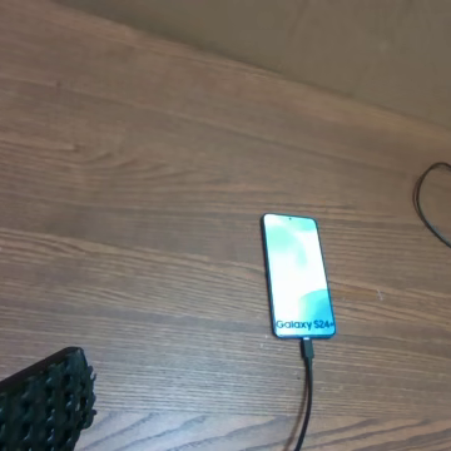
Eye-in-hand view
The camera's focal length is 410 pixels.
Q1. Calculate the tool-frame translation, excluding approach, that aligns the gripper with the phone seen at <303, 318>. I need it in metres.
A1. Move 0.02m to the right and 0.22m down.

